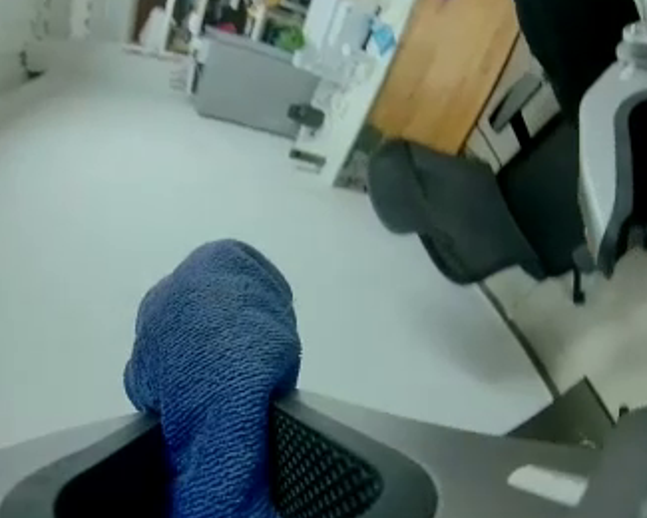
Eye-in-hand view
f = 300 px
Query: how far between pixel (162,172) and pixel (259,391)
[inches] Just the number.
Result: 49
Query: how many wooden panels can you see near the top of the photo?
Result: just one
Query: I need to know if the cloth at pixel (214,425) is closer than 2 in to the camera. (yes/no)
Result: no
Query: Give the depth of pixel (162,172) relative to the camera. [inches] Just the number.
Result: 43
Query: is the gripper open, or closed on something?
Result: it's closed on a blue cloth.
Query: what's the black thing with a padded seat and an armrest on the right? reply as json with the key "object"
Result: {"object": "office chair"}
